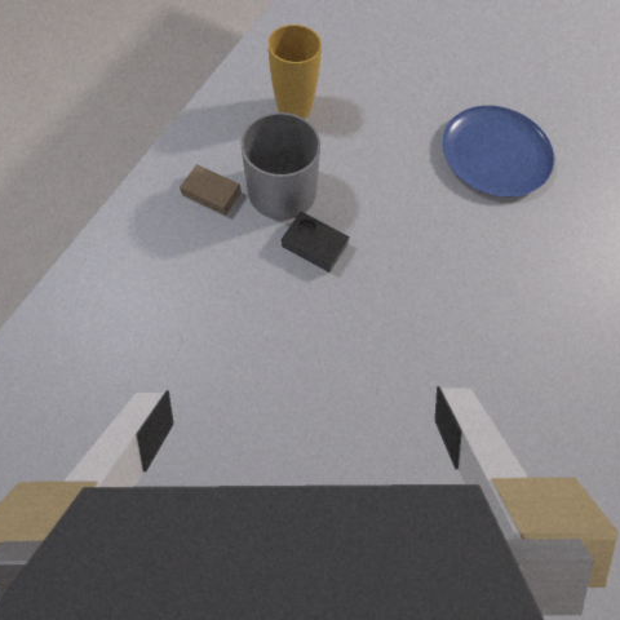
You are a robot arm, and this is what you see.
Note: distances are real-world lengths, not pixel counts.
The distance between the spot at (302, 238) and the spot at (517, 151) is 310 mm.
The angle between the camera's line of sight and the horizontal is 69 deg.
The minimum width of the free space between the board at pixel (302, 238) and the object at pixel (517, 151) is 165 mm.
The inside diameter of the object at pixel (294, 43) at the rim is 56 mm.
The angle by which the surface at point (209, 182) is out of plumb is 90 deg.
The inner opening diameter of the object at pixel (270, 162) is 78 mm.
